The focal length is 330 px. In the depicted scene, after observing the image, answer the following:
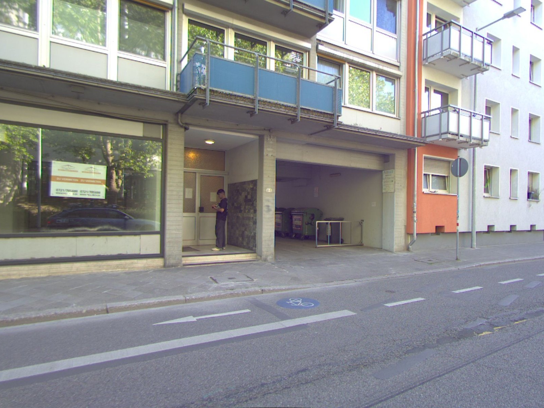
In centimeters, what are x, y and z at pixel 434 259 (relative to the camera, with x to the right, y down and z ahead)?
(501, 164, 1023)

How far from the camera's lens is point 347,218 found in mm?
13121

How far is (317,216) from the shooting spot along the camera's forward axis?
598 inches

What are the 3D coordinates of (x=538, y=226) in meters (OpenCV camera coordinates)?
(13.92, 1.12, 17.25)

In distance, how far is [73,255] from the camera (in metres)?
7.15

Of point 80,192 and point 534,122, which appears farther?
point 534,122

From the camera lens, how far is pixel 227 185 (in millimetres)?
11411

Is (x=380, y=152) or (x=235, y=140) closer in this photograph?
(x=235, y=140)

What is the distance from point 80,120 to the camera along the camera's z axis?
7166mm

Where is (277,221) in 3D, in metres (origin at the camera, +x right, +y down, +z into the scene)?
(0.26, 0.83, 16.57)

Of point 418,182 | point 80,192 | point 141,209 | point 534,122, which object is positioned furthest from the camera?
point 534,122

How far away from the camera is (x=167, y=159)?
26.2 ft

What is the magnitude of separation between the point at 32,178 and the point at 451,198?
2003 centimetres

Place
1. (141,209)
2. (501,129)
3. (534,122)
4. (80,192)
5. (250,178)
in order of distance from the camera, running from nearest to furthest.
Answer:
(80,192)
(250,178)
(141,209)
(501,129)
(534,122)

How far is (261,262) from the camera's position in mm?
8661

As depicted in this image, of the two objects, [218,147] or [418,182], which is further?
[418,182]

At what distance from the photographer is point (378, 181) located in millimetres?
12567

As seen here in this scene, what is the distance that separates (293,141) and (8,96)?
273 inches

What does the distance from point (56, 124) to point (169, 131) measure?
2242 mm

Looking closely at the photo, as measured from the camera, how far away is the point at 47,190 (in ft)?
22.7

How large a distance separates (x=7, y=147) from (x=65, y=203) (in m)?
9.04

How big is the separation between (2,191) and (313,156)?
32.3 ft

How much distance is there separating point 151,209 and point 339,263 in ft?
17.0
